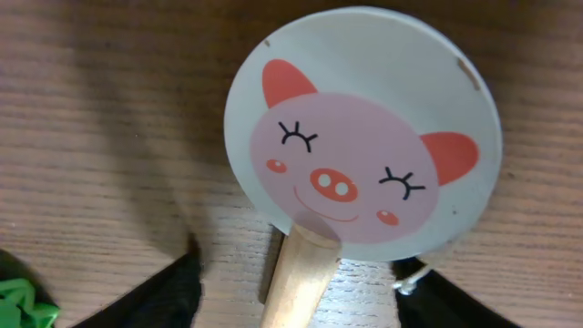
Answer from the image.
which one closer to gripper, the pig-face paddle or the wooden handle?
1) the pig-face paddle
2) the wooden handle

2)

What's the sideways correction so the jaws line up with the green toy?
1) right: 8.9 cm
2) left: 8.9 cm

2)

Compute the up-down displacement of the green toy from the gripper's pointing axis in the gripper frame.

Down: 1.2 cm

What's the camera's distance to the green toy?
1) 6.4 cm
2) 9.7 cm

2)

